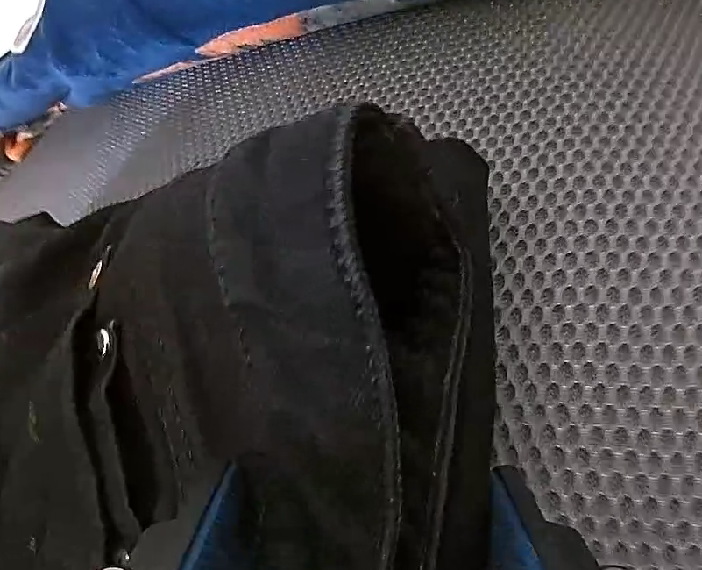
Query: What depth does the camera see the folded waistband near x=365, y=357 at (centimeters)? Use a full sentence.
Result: The distance between the lens and the folded waistband near x=365, y=357 is 9.0 centimeters.
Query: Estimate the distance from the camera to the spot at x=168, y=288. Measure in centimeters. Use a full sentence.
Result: Relative to the camera, the spot at x=168, y=288 sits at a depth of 12.4 centimeters.
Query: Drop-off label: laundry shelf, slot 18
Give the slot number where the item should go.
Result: Slot 18
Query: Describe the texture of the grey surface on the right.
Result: Rows of small round dimples
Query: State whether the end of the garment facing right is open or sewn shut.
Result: It is open, with a dark gap between its edges.
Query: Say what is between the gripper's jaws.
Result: A piece of black clothing is between the jaws.
